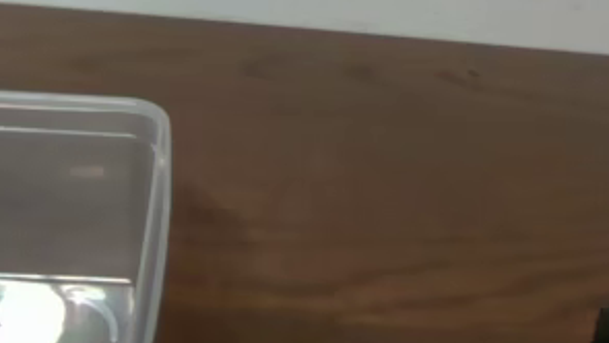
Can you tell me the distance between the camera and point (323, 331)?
0.325 metres

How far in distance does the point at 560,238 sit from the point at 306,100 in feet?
0.664

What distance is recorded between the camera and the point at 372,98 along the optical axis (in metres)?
0.519

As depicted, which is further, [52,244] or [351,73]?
[351,73]

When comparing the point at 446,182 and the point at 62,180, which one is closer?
the point at 62,180

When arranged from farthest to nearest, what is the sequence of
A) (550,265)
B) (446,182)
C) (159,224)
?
(446,182) → (550,265) → (159,224)

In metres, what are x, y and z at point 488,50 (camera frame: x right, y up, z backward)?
(0.168, 0.112, -0.621)

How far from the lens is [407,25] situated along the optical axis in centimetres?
62.1

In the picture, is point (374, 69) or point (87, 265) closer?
point (87, 265)

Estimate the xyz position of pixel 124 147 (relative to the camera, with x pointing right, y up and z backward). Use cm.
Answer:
(-7.6, 1.0, -28.0)

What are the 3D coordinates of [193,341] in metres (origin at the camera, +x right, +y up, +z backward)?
(-0.051, -0.077, -0.310)

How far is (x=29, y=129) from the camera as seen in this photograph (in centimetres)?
27.4

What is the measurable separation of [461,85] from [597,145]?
0.373ft

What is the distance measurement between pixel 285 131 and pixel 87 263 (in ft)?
0.609

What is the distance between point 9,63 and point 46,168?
0.840ft

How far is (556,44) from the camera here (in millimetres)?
638

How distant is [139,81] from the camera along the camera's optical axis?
1.635 feet

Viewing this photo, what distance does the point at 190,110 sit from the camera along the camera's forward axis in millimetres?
474

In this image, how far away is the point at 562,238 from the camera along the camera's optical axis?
40.6cm

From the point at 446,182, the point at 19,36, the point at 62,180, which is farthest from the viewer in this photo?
the point at 19,36

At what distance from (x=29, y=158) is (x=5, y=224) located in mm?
43

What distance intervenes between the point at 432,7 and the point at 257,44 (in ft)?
0.547

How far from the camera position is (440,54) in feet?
1.970
